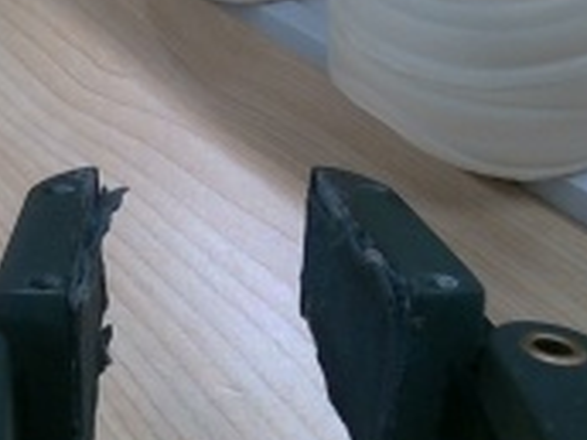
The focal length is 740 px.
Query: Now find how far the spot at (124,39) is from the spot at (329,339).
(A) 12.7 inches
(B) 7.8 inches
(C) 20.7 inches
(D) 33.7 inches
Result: B
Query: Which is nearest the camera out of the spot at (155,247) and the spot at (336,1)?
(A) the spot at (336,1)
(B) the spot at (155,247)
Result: A
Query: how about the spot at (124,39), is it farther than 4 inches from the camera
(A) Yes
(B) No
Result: A
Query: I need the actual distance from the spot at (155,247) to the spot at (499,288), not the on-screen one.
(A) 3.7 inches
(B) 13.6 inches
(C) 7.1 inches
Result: A
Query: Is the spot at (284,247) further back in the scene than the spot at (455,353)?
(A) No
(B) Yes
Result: B
